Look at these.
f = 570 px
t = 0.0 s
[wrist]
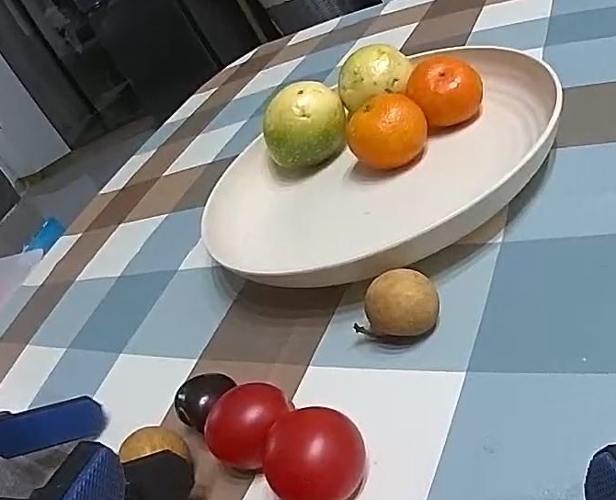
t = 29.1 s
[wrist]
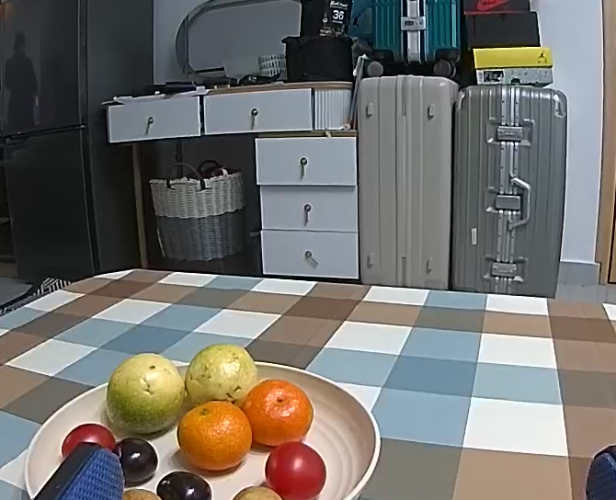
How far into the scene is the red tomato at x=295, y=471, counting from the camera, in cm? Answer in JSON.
{"answer_cm": 28.6}

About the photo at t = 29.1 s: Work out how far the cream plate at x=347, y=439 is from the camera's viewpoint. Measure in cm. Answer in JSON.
{"answer_cm": 34.3}

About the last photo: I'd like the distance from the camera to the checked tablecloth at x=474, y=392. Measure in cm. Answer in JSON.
{"answer_cm": 42.0}

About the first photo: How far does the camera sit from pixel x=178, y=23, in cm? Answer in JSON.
{"answer_cm": 263.2}

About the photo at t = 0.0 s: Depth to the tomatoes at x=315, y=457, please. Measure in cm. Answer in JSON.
{"answer_cm": 16.8}

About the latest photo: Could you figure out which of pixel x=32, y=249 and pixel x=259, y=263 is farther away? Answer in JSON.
{"answer": "pixel x=32, y=249"}

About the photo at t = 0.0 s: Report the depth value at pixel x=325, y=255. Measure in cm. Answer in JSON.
{"answer_cm": 29.1}

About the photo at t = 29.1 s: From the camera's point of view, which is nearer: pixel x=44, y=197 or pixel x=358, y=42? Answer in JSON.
{"answer": "pixel x=358, y=42"}

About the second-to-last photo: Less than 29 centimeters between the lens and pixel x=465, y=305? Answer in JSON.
{"answer": true}

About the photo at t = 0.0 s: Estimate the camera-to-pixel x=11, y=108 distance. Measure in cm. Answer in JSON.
{"answer_cm": 369.1}

